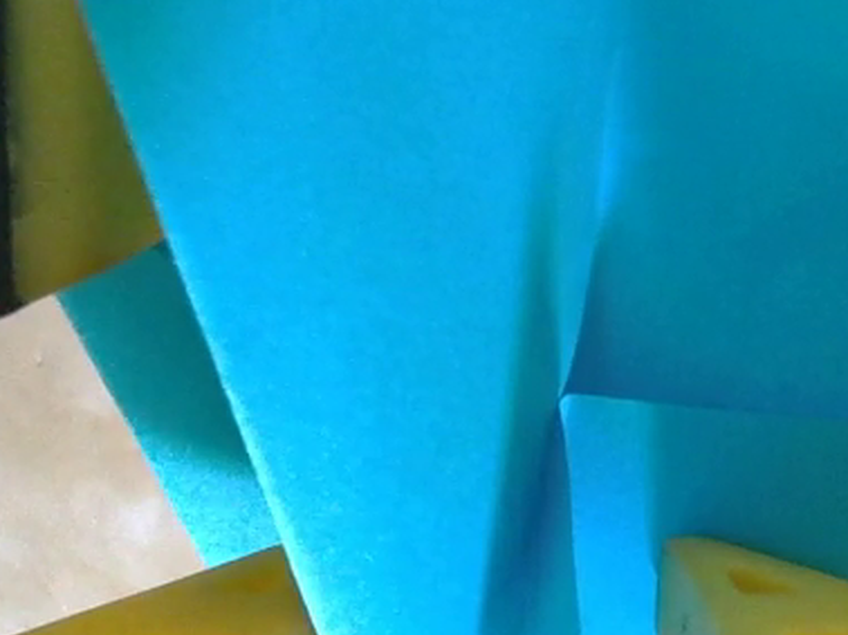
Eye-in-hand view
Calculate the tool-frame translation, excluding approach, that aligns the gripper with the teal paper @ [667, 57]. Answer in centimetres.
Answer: The in-plane displacement from the gripper axis to the teal paper @ [667, 57] amounts to 1.6 centimetres to the right and 5.1 centimetres up.
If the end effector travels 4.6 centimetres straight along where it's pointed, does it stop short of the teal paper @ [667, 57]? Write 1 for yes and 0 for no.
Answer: 0
